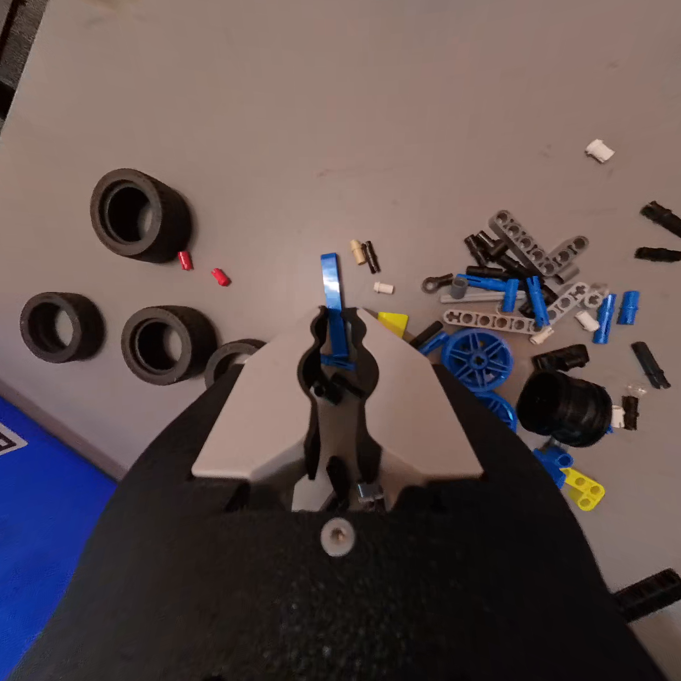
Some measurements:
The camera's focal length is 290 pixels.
If you measured straight from the spot at (62, 620) to the spot at (320, 181) with a ruler, what would you get?
A. 16.9 cm
B. 31.2 cm
A. 16.9 cm

closer to camera: the spot at (640, 88) or the spot at (193, 460)?
A. the spot at (193, 460)
B. the spot at (640, 88)
A. the spot at (193, 460)

What is the distance between the camera and the spot at (575, 357)?
A. 8.2 cm
B. 13.1 cm
B. 13.1 cm

Is the spot at (113, 188) at a shallower depth than the spot at (62, 620)?
A. Yes
B. No
B. No

Where along the depth axis is the spot at (320, 181), counting from the camera?
A. 4.3 cm
B. 28.3 cm
C. 8.0 cm
D. 15.1 cm
D. 15.1 cm

How far back from the lens is the spot at (404, 431)?
A. 7.4 cm
B. 3.7 cm
A. 7.4 cm

Distance of the spot at (113, 188) relative to the spot at (404, 431)?
A. 28.2 cm
B. 11.6 cm
C. 7.5 cm
D. 18.1 cm
D. 18.1 cm

